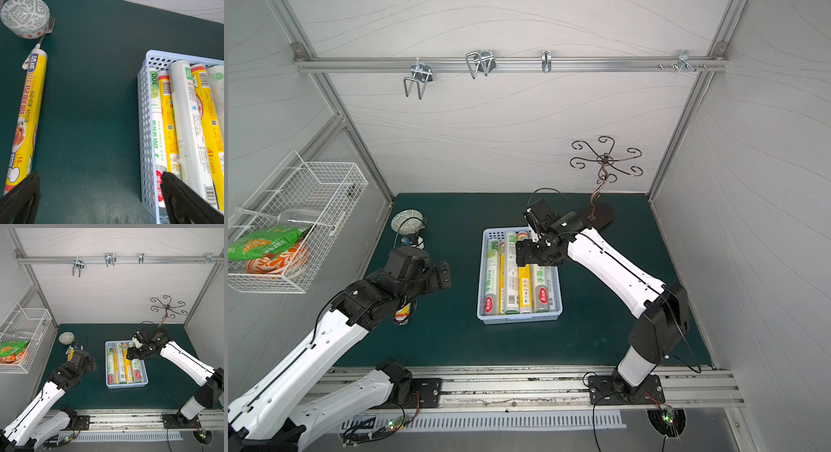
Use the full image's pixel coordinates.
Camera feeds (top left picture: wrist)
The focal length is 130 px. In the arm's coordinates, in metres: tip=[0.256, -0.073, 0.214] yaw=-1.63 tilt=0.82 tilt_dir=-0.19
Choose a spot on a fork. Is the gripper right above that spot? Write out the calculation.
Fork: pixel (48, 30)
Spot straight below the gripper: (91, 163)
Gap right in the picture ≈ -0.134 m
Gap up in the picture ≈ 0.343 m
Picture right, in the arm's axes = (cos(yaw), sin(yaw)) = (cos(-1.63), sin(-1.63)) = (-0.059, -0.998)
Picture up, in the arm's axes = (-sin(yaw), cos(yaw)) = (0.998, -0.059)
Move = gap right * picture right + gap up * picture up = -0.134 * (-0.059, -0.998) + 0.343 * (0.998, -0.059) = (0.350, 0.113) m
Goal = tip + move = (0.256, -0.073) + (0.350, 0.113) = (0.606, 0.040) m
Distance to move = sqrt(0.350^2 + 0.113^2) = 0.368 m
Lined up (within 0.02 m)? 0.368 >= 0.02, so no
